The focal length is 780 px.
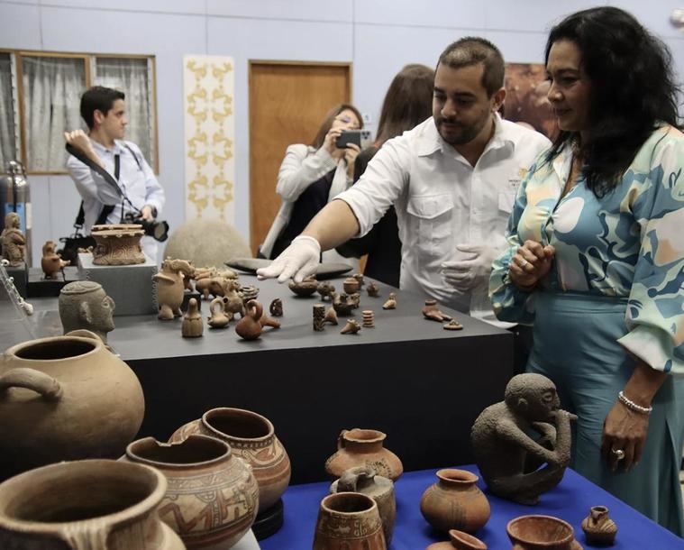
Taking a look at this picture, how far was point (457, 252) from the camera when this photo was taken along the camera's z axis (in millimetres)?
2949

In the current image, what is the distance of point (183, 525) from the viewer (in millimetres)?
1229

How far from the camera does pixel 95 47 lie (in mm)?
6664

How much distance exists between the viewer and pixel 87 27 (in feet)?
21.7

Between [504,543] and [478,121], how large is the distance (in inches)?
63.0

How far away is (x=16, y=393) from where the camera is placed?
1.29m

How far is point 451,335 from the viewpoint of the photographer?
2182mm

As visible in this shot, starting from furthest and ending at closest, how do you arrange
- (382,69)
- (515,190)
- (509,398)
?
1. (382,69)
2. (515,190)
3. (509,398)

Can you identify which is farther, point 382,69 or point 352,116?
point 382,69

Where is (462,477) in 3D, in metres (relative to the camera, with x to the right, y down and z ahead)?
(0.27, 0.46, 1.77)

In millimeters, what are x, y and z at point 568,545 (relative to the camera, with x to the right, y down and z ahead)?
(440, 525, 1515)

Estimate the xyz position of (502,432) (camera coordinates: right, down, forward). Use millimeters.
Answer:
(377, 370, 1829)

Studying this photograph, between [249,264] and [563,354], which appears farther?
[249,264]

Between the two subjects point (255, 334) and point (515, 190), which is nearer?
point (255, 334)

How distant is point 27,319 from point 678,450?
1.89 metres

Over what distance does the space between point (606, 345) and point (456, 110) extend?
108 cm

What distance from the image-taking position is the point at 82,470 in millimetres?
1059

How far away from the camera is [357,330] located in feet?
7.17

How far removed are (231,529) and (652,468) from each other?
1301mm

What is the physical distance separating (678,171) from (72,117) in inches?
231

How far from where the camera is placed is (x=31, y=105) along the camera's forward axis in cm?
664

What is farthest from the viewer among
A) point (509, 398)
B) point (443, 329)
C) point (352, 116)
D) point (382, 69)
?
point (382, 69)

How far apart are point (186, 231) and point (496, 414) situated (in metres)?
2.88
